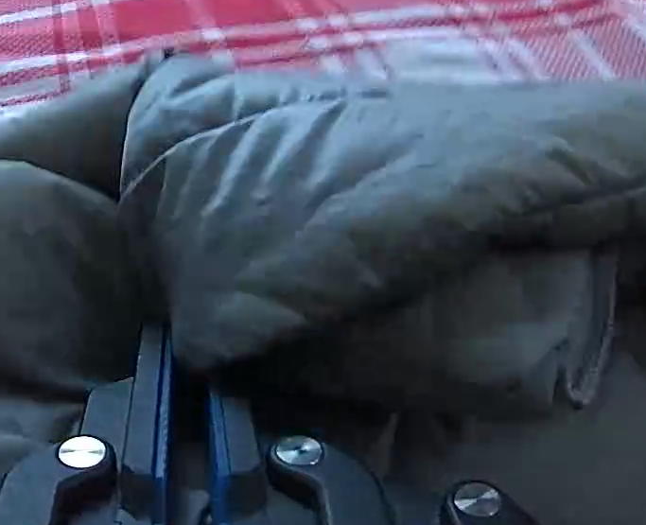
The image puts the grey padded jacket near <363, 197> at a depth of 97 millimetres.
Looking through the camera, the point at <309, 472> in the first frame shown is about 78 millimetres away.
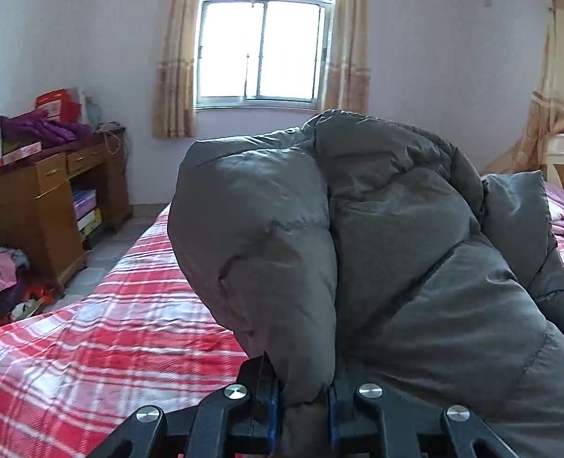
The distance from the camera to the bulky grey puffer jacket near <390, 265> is 113 millimetres.
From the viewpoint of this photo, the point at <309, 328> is 87 millimetres away.
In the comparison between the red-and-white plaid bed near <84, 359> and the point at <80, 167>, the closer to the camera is the red-and-white plaid bed near <84, 359>.
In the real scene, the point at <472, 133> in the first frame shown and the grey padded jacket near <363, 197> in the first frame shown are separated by 26 millimetres, point to point.
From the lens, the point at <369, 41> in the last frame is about 1755 millimetres away.
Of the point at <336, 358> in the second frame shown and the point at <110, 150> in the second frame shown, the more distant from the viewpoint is the point at <110, 150> in the second frame shown.
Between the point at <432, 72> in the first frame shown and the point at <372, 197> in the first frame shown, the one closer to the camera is the point at <372, 197> in the first frame shown.
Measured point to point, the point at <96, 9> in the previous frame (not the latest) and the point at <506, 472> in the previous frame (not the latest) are 201 millimetres apart.
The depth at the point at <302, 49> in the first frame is 186 millimetres.
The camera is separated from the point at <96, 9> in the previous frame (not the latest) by 191 millimetres.
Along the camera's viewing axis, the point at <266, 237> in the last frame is 100 millimetres out.
